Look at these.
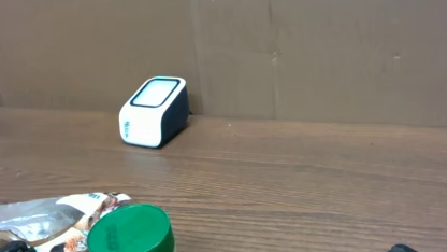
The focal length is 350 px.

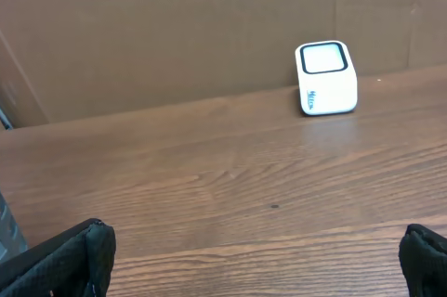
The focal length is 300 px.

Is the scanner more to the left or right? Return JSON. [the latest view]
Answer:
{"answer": "right"}
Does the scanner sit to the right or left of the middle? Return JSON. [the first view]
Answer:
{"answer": "left"}
